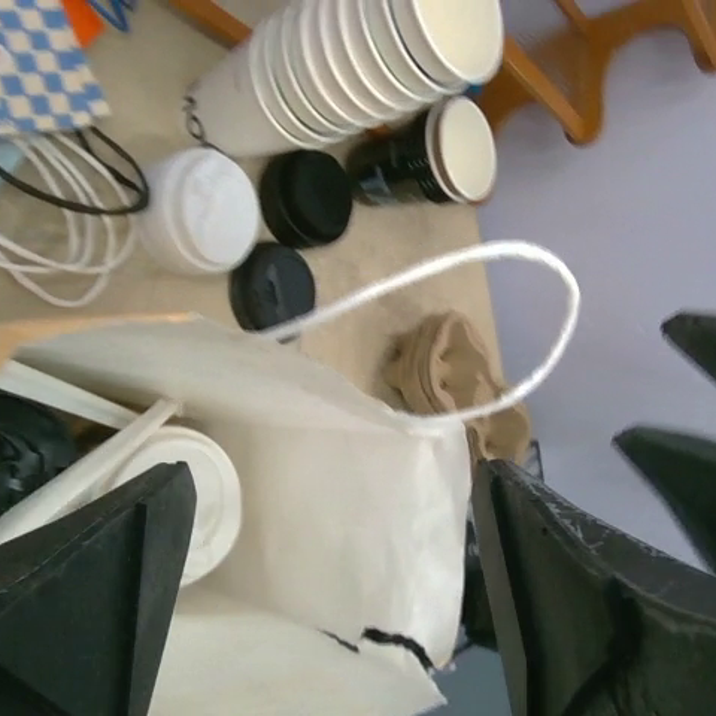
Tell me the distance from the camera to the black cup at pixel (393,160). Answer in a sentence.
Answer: Measured from the camera, the black cup at pixel (393,160) is 58.0 cm away.
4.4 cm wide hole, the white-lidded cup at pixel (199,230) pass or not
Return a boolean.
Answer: false
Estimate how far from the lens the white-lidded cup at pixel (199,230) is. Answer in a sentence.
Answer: The distance between the lens and the white-lidded cup at pixel (199,230) is 45.5 cm.
